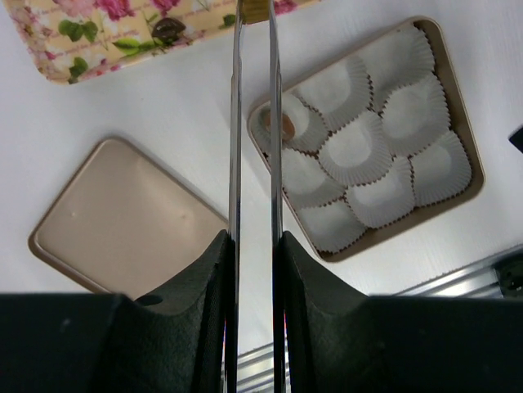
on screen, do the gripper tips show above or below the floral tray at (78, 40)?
The gripper tips appear below the floral tray at (78, 40) in the image.
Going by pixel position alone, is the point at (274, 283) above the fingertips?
No.
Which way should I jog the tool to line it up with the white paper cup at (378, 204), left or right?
I'm going with right.
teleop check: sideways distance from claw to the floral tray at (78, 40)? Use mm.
Roughly 171 millimeters to the left.
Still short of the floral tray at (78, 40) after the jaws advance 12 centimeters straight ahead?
yes
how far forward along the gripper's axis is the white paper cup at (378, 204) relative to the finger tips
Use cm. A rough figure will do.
The white paper cup at (378, 204) is 15 centimeters ahead.
